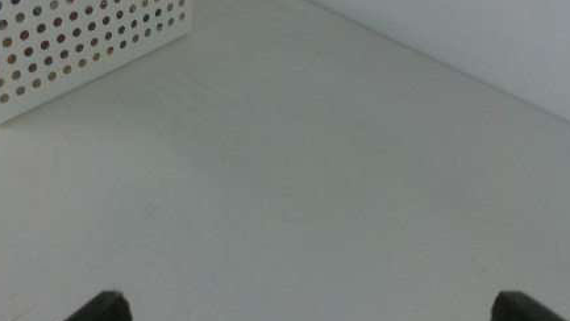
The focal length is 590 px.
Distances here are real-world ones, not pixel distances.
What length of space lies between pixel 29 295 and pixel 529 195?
0.38 meters

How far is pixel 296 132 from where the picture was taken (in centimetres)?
53.0

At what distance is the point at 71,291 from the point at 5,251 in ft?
0.21

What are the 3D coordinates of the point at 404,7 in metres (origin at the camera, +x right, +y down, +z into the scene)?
(0.124, -0.159, 0.626)

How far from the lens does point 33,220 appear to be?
434mm

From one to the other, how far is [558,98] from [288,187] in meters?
0.27

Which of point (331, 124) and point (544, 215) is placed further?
point (331, 124)

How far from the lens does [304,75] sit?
602 mm

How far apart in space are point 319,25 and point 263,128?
0.666 feet

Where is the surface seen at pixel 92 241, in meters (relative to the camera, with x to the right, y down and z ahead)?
(-0.137, 0.058, 0.422)

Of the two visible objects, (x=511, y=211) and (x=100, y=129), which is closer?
(x=511, y=211)

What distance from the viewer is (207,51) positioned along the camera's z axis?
24.71 inches

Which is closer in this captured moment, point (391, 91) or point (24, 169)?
point (24, 169)

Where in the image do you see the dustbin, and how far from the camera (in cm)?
[58, 26], 50.9 cm

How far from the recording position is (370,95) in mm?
579

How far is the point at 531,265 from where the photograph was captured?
42.5 centimetres

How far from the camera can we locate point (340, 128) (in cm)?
53.6

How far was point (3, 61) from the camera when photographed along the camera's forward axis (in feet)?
1.58
